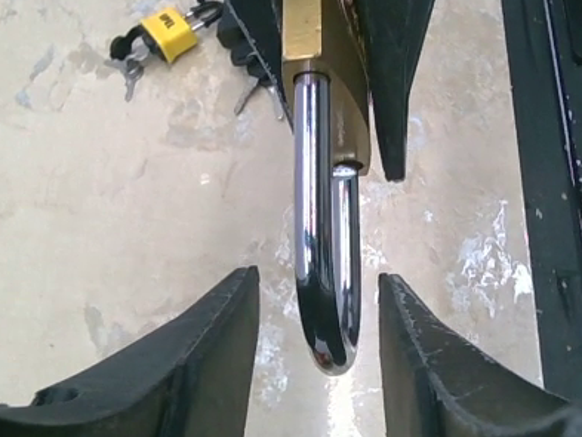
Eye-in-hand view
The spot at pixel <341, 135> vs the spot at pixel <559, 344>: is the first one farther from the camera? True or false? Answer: false
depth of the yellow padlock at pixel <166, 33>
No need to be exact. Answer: 523 mm
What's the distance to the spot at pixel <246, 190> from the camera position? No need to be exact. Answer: 475 mm
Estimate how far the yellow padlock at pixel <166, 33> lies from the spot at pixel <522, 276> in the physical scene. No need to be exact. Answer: 367 mm
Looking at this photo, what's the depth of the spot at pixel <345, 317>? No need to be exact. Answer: 127 mm
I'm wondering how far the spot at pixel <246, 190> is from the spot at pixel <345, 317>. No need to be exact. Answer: 354 mm
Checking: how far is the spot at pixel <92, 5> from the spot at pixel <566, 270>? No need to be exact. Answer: 516 mm
